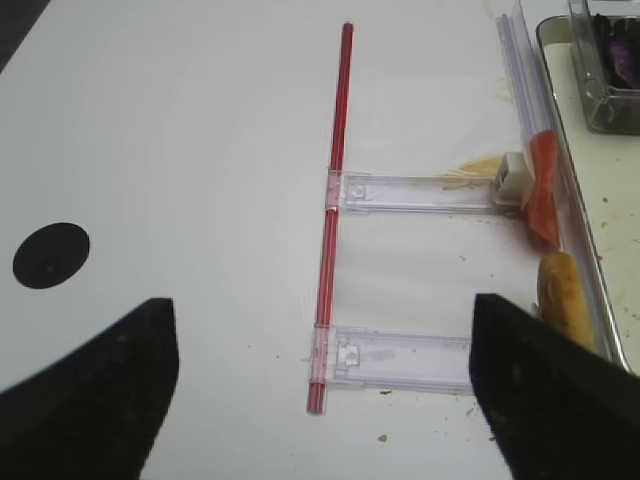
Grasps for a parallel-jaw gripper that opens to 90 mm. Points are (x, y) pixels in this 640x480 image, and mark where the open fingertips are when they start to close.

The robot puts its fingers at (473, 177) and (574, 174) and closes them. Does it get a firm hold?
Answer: Yes

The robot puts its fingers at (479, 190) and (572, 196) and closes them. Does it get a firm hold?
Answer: Yes

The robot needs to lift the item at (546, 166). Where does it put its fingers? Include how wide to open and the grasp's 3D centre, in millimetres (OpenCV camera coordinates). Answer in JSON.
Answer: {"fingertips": [[482, 184], [566, 189]], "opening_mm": 59, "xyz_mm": [151, -22, 365]}

